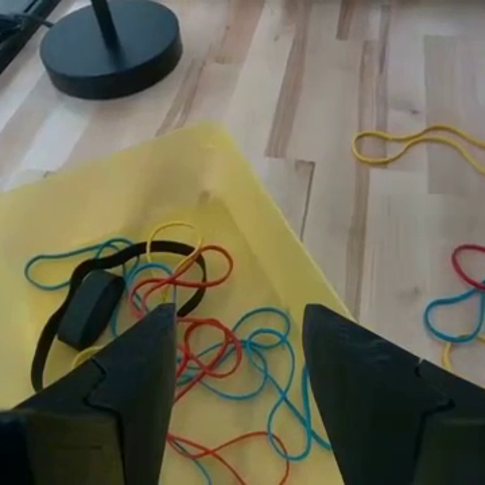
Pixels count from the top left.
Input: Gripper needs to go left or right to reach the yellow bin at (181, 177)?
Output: left
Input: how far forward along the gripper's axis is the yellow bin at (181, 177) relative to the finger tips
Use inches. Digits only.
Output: 9.4
